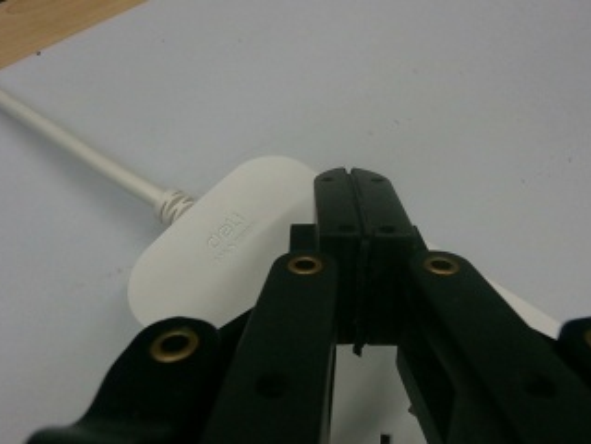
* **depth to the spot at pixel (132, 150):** 0.179 m
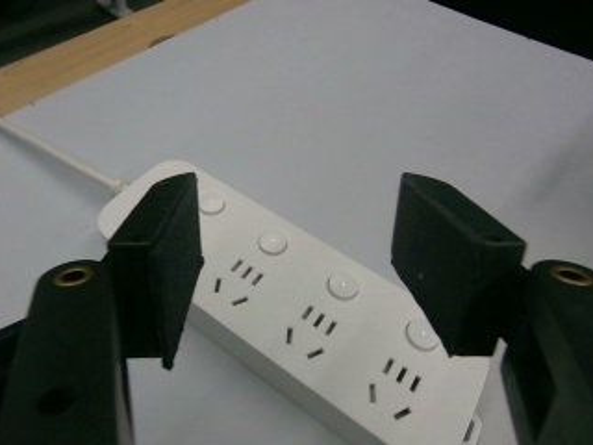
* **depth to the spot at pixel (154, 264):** 0.075 m
